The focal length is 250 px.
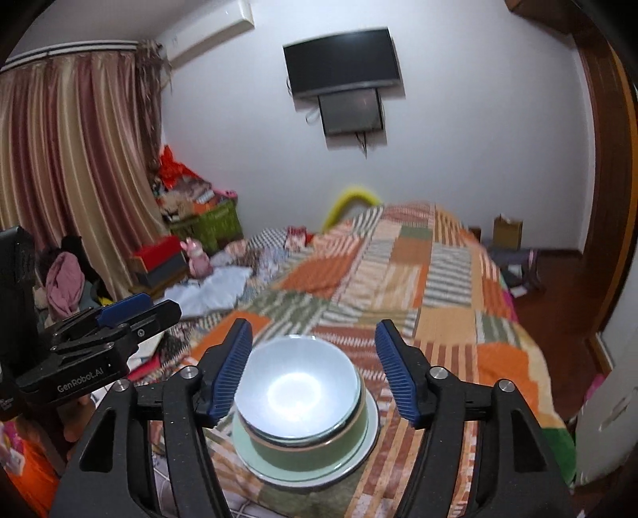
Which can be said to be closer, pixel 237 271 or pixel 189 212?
pixel 237 271

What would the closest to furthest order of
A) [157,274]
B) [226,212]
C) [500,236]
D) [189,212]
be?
1. [157,274]
2. [500,236]
3. [189,212]
4. [226,212]

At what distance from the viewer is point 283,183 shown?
5.926 ft

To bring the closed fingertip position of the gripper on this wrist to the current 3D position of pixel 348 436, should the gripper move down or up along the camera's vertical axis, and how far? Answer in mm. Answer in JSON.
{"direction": "down", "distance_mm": 156}

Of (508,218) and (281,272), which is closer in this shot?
(281,272)

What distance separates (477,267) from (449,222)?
312mm

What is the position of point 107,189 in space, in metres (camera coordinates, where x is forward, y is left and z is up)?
(1.281, 1.496, 0.556)

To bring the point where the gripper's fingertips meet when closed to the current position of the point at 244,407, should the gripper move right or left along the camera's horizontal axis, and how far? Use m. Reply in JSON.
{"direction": "left", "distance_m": 0.075}

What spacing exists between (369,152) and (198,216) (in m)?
1.27

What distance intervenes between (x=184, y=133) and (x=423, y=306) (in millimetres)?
2304

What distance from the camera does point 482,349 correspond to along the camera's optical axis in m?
0.32

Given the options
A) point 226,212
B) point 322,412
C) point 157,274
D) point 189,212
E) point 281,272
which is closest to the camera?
point 322,412

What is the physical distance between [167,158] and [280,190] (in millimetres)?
1181

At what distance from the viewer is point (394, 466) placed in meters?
0.20

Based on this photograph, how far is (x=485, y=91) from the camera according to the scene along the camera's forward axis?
3.345 ft

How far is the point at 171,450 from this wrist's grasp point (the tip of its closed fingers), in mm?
95

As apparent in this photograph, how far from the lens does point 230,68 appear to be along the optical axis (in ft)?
4.63

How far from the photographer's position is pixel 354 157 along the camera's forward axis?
156.7 centimetres

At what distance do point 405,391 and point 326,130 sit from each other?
5.467 ft

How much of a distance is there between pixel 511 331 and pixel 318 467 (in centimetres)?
42.1

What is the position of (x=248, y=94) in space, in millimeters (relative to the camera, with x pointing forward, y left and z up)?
(1506, 484, 1301)

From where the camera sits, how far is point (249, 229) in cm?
210.2

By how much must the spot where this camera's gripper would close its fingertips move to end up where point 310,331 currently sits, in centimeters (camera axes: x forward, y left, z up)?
(35.7, 0.3, -9.8)

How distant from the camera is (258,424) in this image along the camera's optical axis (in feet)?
0.70

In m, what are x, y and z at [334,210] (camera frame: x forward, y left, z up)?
(1.776, -0.168, 0.395)

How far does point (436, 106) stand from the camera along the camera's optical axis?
1213 mm
